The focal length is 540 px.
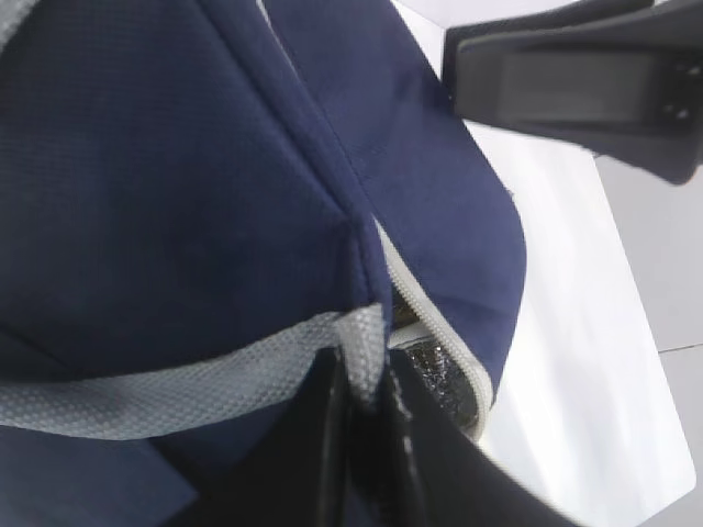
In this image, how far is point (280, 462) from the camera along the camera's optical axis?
8.0cm

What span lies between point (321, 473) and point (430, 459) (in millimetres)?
16

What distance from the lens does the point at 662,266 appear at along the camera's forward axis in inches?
35.62

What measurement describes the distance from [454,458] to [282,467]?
0.082 feet

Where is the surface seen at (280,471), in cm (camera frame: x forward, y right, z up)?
(7.8, -1.0, -3.2)

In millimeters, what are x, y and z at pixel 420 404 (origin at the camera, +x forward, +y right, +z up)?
(98, 12, -29)

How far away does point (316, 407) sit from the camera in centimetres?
9.6

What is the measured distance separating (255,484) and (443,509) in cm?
2.5

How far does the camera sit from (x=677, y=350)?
876 millimetres

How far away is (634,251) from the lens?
0.934 m

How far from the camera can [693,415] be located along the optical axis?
2.807ft

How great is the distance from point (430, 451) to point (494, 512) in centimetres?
1.6

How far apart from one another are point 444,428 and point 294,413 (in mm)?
26

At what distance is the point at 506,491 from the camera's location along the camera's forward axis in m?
0.072

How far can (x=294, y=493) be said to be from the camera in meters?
0.072

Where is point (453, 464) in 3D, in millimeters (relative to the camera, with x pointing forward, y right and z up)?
(79, 15, -32)

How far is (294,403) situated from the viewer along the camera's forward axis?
0.319ft
